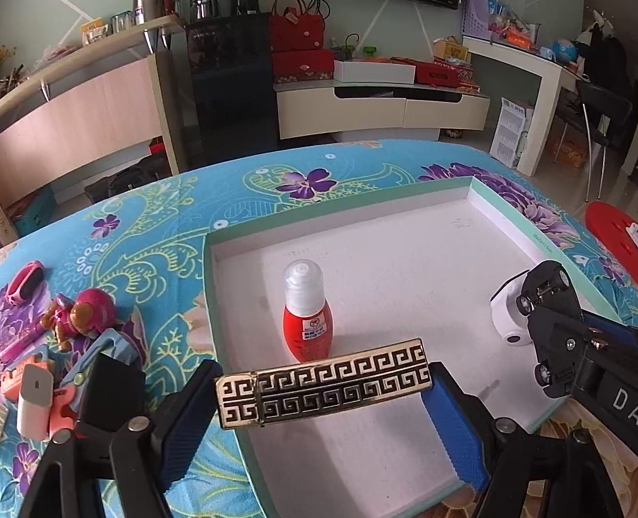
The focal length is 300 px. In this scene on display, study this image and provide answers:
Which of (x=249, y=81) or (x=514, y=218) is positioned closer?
(x=514, y=218)

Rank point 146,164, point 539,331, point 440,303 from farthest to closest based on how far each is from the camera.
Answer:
point 146,164, point 440,303, point 539,331

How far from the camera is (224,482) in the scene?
4.87 inches

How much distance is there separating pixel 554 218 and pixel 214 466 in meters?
0.444

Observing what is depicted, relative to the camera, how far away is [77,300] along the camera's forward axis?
0.178 metres

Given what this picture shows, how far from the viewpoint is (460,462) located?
0.220 ft

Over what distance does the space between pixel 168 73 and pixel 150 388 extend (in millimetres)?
1176

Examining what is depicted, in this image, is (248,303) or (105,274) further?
(105,274)

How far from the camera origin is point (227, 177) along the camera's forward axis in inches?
13.69

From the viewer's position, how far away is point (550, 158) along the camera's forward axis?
1.743 m

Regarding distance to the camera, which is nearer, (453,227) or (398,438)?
(398,438)

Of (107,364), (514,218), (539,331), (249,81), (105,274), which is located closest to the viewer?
(539,331)

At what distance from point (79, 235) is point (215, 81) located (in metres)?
0.960

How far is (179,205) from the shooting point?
31.0 cm

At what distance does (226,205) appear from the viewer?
1.005 feet

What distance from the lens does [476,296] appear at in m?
0.214

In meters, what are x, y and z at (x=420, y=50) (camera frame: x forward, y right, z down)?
(1.479, 0.642, -1.357)

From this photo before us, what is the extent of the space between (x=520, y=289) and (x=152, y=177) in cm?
123.5

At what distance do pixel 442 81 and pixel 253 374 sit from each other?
184.0cm

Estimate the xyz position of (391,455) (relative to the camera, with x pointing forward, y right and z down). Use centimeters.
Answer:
(13.5, 4.1, 10.8)

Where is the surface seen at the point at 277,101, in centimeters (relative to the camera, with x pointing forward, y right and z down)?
(113.3, -17.7, -67.7)

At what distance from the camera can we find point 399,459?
0.133 m

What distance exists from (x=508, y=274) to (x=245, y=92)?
1.165 metres
